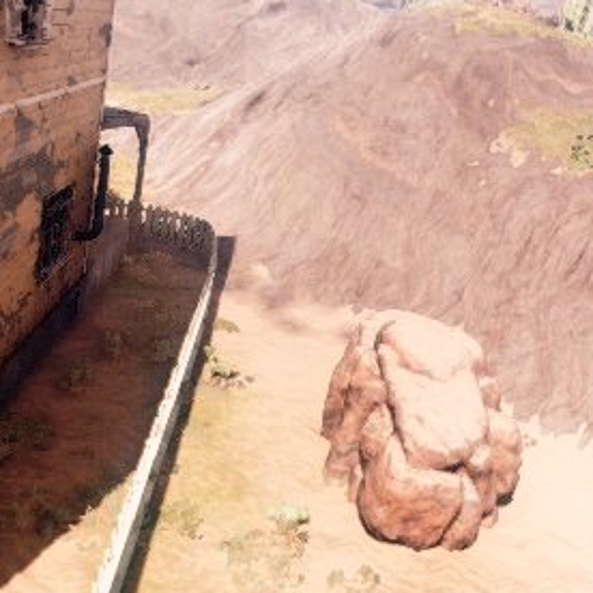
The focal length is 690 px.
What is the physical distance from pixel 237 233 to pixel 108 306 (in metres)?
5.62

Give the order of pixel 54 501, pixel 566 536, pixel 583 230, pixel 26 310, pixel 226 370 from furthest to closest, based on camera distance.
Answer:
pixel 583 230 → pixel 226 370 → pixel 26 310 → pixel 566 536 → pixel 54 501

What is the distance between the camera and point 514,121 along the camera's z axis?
19.0 metres

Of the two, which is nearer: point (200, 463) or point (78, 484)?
point (78, 484)

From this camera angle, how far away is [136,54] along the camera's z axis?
44988 millimetres

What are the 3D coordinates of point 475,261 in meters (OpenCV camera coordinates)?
(4.35, -0.90, 16.19)

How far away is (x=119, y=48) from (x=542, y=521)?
4326cm

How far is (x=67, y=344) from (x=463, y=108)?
39.8 ft

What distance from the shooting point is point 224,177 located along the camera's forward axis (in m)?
22.6

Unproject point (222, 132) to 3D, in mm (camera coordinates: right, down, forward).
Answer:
(-2674, -6192, 25327)

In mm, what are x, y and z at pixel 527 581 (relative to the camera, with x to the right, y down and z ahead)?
(3298, 3936, 10002)

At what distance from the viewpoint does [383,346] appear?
12.0 m

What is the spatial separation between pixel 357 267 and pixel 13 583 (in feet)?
35.9

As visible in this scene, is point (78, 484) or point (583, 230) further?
point (583, 230)

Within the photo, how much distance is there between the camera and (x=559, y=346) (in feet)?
46.4

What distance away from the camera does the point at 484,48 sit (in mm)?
20209

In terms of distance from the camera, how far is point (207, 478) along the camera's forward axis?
1098 cm

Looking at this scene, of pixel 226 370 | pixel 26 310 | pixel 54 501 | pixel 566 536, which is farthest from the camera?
pixel 226 370

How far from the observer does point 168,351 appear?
14.2 metres

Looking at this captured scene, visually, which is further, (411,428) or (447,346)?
(447,346)

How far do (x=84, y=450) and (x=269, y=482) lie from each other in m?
2.83

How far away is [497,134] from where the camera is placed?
18557 millimetres

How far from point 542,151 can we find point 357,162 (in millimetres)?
5175
